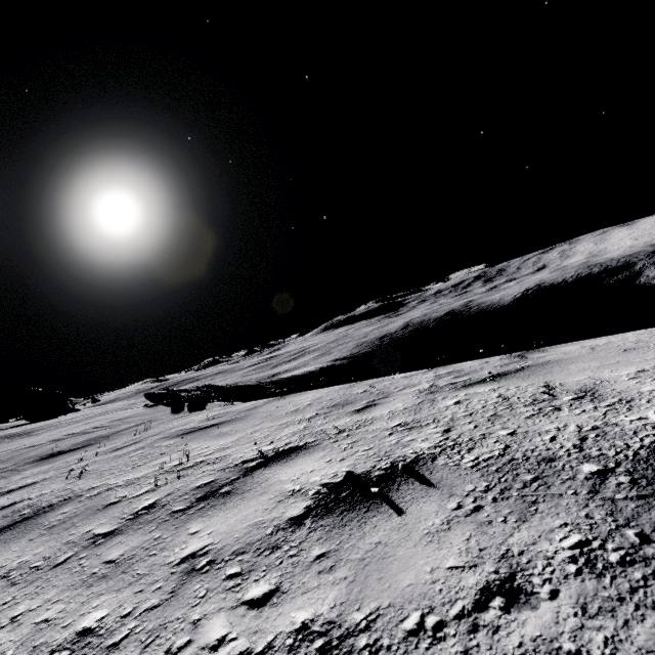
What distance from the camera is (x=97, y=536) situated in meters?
1.87

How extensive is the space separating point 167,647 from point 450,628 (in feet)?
2.63

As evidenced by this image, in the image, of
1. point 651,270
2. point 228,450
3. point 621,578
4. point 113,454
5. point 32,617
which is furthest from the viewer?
point 651,270

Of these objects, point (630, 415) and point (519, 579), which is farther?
point (630, 415)

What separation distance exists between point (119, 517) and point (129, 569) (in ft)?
2.63

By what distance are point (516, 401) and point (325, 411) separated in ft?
7.39

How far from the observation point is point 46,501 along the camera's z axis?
299 centimetres

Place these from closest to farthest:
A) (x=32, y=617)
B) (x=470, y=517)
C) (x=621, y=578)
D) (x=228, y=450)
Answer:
(x=621, y=578), (x=470, y=517), (x=32, y=617), (x=228, y=450)

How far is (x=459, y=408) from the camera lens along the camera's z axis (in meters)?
2.40

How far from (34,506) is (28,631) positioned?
2.41 m

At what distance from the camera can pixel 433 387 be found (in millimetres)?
3693

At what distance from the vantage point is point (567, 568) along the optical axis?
81cm

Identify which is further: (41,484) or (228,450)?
(41,484)

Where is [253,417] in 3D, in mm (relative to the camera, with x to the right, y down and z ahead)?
(-1114, 1345, 4918)

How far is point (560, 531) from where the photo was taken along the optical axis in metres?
0.92

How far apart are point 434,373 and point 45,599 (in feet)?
14.3

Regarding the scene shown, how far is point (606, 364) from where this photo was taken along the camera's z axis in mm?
2572

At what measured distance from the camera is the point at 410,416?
258cm

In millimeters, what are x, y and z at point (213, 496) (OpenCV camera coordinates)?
(-672, 997, 1928)

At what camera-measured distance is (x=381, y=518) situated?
123 centimetres

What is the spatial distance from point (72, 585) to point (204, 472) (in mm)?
1091

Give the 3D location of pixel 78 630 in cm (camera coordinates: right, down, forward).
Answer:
(-86, 105, 113)
